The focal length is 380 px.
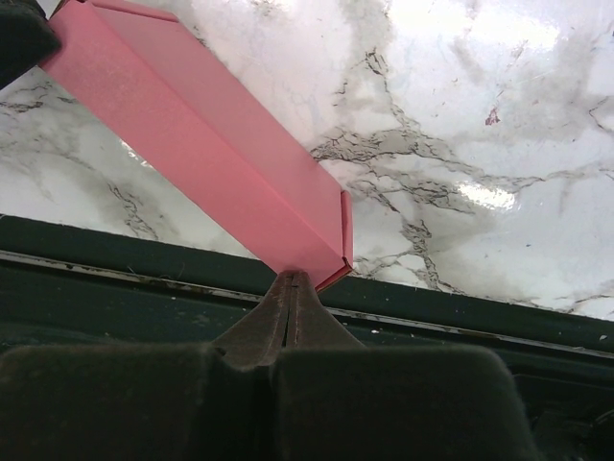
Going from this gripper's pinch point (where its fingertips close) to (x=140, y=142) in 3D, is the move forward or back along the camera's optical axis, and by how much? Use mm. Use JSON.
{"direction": "back", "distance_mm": 23}

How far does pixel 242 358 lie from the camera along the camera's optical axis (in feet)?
0.23

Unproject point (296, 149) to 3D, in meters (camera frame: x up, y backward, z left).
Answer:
(0.042, -0.193, 0.006)

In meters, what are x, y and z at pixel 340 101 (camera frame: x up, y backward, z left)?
(0.068, -0.197, -0.016)

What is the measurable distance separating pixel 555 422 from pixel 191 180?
0.31 meters

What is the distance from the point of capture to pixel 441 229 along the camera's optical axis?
224mm

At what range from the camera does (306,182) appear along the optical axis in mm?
167

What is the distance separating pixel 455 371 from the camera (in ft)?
0.11

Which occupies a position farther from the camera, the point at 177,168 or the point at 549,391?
the point at 549,391

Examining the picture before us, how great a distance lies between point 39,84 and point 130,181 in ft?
0.22

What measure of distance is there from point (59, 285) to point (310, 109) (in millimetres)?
203

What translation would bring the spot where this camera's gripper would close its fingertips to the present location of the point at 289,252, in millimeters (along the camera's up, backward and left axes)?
(12, 7, 2)

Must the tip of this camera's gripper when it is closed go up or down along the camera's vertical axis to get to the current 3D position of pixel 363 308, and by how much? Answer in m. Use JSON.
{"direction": "down", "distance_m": 0.033}

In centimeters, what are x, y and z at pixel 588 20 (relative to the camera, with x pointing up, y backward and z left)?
(10.1, -17.8, -13.3)

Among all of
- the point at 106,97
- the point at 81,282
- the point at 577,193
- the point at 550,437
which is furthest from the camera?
the point at 550,437

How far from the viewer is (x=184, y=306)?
0.25 meters

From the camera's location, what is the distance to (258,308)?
105mm

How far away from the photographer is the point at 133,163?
0.21 meters

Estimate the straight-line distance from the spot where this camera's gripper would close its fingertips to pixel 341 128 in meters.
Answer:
0.10

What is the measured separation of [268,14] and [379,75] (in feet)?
0.20

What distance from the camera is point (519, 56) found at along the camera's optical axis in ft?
0.61

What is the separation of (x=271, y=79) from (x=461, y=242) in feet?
0.47

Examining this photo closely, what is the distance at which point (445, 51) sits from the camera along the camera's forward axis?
0.19m

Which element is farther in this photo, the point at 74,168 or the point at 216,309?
the point at 216,309

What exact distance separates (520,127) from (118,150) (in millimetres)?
221

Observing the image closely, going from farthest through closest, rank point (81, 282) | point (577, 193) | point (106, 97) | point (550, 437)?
point (550, 437) > point (81, 282) > point (577, 193) > point (106, 97)

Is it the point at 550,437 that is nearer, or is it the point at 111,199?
the point at 111,199
